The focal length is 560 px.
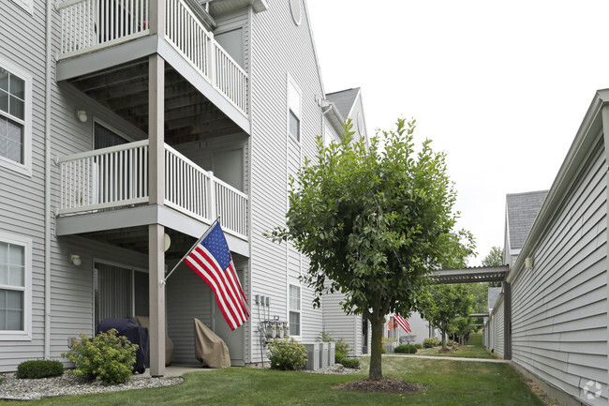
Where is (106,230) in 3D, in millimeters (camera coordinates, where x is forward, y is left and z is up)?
(10398, 3702, -508)

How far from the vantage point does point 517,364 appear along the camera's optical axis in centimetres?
1794

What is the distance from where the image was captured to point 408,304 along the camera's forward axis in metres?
10.9

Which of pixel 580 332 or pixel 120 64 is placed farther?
pixel 120 64

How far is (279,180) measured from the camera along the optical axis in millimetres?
16656

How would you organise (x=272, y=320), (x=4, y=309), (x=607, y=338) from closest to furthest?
1. (x=607, y=338)
2. (x=4, y=309)
3. (x=272, y=320)

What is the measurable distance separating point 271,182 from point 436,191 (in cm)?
646

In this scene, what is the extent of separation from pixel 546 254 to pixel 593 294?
4.09m

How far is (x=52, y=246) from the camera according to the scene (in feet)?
33.9

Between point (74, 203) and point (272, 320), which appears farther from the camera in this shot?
point (272, 320)

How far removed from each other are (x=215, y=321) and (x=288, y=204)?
5144 millimetres

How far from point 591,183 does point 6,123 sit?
30.0 ft

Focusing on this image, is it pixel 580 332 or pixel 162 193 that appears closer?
pixel 580 332

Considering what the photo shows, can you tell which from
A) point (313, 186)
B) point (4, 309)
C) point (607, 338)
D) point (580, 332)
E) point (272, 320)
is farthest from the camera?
point (272, 320)

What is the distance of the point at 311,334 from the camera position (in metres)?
19.1

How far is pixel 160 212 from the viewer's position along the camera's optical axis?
32.8 feet

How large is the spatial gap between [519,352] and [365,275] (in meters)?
9.70

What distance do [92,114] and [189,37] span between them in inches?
104

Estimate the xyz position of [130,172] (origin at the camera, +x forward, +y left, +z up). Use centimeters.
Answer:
(1027, 321, 57)

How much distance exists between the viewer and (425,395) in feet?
31.3

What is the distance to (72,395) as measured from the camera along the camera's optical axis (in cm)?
773

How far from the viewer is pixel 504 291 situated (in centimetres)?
2222

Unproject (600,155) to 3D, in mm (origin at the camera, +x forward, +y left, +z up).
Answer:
(5969, -3170, 512)
